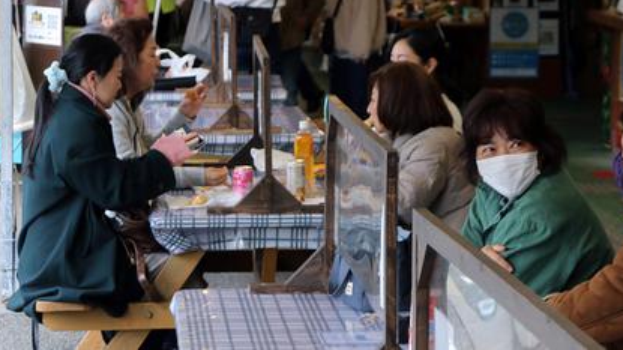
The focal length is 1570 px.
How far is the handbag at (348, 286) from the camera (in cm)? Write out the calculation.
Opposite edges: (332, 262), (372, 312)
Real size: about 19.1 cm
Size in pixels = sqrt((372 - 332)^2 + (312 - 262)^2) = 64 px
Distance from the camera = focal length * real size / size in pixels = 1570 * 19.1 / 64 = 468.5 cm
